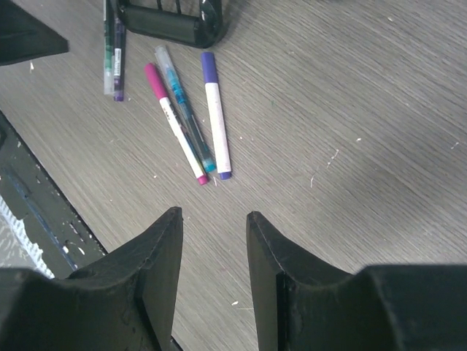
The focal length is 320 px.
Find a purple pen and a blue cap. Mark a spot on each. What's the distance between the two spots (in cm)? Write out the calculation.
Purple pen: at (121, 32), depth ~ 35.2 cm
Blue cap: at (209, 69), depth ~ 30.0 cm
Gap in the image plane ~ 11.7 cm
Depth gap = 35.2 - 30.0 = 5.2 cm
Distance = sqrt(gap in the image plane**2 + depth gap**2) = sqrt(11.7**2 + 5.2**2) = 12.8 cm
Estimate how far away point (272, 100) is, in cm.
28.2
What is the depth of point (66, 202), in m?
0.434
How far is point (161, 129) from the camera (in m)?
0.344
